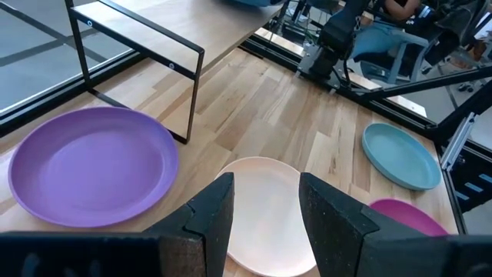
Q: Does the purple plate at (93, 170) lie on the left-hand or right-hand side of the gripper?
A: From what I can see, left.
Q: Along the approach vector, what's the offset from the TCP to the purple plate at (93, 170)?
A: 21 cm forward.
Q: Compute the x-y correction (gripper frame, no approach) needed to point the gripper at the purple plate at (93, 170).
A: It's 22 cm left and 10 cm down.
